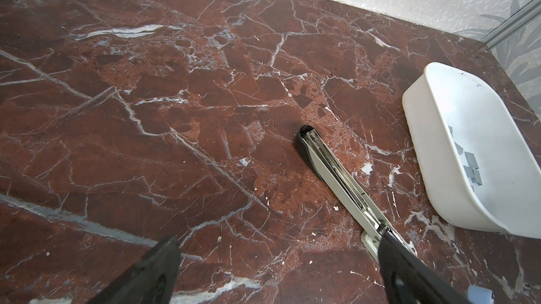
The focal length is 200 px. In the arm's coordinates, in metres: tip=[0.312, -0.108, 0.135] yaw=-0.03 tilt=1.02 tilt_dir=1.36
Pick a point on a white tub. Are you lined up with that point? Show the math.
White tub: pixel (512, 205)
Going straight down, the gripper lands at: (239, 252)
Offset right in the image ≈ 0.392 m
Offset up in the image ≈ 0.055 m
Image right, in the arm's axes = (cos(yaw), sin(yaw)) = (cos(-0.03), sin(-0.03)) = (1.000, -0.030)
Image up, in the arm's axes = (-sin(yaw), cos(yaw)) = (0.030, 1.000)
Move = offset right · image right + offset up · image up = 0.392 · (1.000, -0.030) + 0.055 · (0.030, 1.000) = (0.394, 0.043) m
New position = tip + move = (0.312, -0.108) + (0.394, 0.043) = (0.706, -0.065) m
Distance to move = √(0.394² + 0.043²) = 0.396 m
Lined up (within 0.02 m)? 0.396 ≥ 0.02, so no
